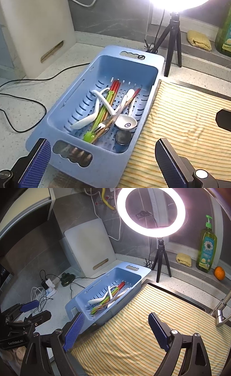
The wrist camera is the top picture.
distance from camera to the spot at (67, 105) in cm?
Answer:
36.5 centimeters.
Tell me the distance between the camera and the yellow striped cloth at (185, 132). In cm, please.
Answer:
34.9 centimeters.
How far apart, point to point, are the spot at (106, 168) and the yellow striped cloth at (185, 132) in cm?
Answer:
20.5 centimeters.
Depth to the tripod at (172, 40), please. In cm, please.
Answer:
48.0 centimeters.
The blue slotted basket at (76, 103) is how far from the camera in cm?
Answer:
39.9 centimeters.
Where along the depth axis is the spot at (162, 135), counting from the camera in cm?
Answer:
34.2 centimeters.
